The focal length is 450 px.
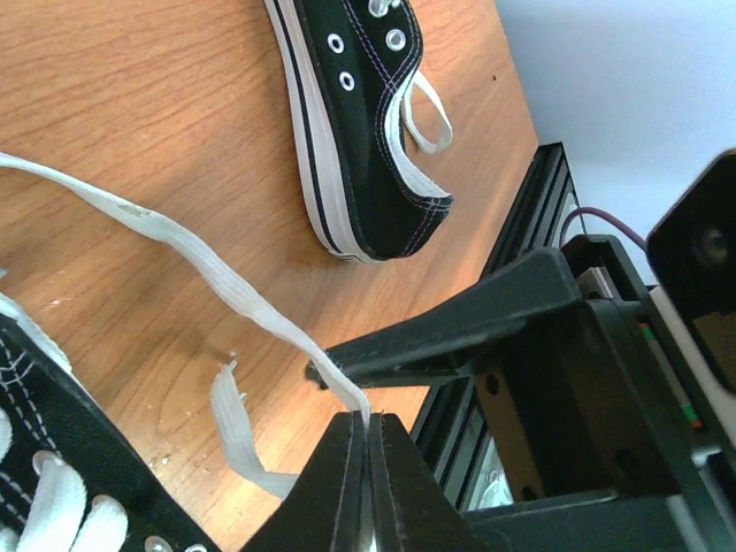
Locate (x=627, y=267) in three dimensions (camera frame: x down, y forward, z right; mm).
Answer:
(-3, 141, 83)

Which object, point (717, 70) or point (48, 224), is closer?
point (48, 224)

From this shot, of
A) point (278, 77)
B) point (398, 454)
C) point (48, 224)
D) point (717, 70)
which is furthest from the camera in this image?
point (717, 70)

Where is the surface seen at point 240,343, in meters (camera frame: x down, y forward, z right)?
(0.028, 0.194, -0.053)

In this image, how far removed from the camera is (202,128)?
188 millimetres

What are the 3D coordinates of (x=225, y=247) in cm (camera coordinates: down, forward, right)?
(-1.3, 19.2, -5.9)

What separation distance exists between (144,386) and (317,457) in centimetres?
11.4

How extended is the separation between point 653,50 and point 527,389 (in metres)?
0.510

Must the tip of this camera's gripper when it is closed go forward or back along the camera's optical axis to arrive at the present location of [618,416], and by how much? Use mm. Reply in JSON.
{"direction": "forward", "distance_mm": 23}

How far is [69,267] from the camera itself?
14.6 cm

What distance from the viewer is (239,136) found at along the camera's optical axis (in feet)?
0.664

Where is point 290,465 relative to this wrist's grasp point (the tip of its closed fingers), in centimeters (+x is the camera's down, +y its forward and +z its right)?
(5.3, 11.4, -3.5)

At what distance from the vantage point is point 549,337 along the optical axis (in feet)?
0.469

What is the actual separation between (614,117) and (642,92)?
0.039 m

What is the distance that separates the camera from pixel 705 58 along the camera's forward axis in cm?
47.2

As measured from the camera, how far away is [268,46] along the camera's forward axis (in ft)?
0.720

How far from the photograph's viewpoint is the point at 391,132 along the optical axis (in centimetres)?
23.3

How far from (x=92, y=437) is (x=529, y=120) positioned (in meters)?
0.528

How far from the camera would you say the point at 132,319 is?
16.0 cm

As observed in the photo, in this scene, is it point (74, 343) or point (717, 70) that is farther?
point (717, 70)

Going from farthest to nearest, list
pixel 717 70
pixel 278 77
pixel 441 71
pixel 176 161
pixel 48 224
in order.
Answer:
pixel 717 70 → pixel 441 71 → pixel 278 77 → pixel 176 161 → pixel 48 224

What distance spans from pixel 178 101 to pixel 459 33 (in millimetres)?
298

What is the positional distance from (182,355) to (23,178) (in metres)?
0.079

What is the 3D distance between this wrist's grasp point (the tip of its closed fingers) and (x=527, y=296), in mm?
62

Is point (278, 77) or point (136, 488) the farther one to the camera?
point (278, 77)

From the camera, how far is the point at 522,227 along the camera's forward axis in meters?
0.472

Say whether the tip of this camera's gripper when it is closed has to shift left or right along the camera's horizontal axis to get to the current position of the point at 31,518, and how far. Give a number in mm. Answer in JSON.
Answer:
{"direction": "left", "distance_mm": 68}
